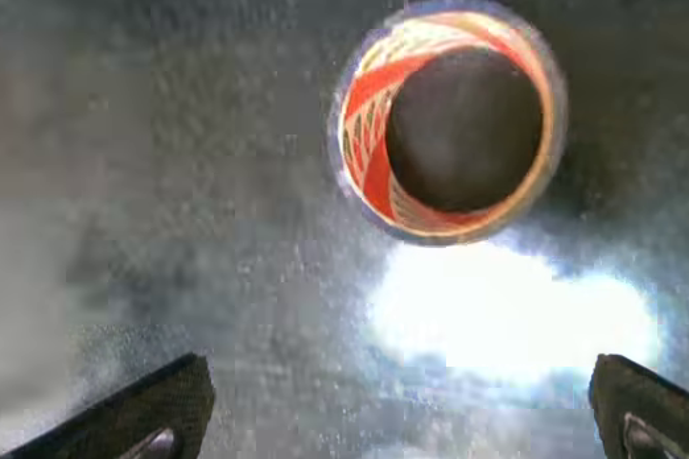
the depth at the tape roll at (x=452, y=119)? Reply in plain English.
Roughly 20.6 cm from the viewpoint.

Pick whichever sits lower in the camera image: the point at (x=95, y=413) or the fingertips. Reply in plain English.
In the camera image, the point at (x=95, y=413) appears lower than the fingertips.

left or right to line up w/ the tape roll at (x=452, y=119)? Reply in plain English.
Right, that's it.

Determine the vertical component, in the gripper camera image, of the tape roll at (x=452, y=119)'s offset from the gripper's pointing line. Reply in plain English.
2.2 cm up.

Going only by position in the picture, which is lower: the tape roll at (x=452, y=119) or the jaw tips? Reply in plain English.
The jaw tips are lower in the picture.

